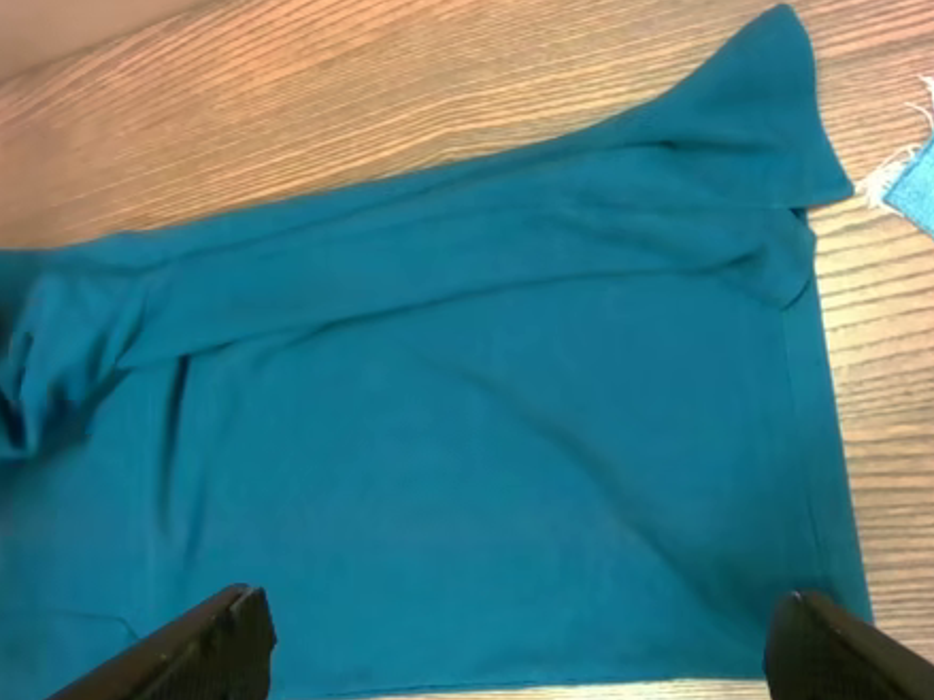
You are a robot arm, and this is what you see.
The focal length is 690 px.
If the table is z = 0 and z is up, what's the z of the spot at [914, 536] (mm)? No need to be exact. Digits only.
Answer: 0
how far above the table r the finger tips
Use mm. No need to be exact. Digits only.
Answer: 319
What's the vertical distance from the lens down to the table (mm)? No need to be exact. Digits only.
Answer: 410
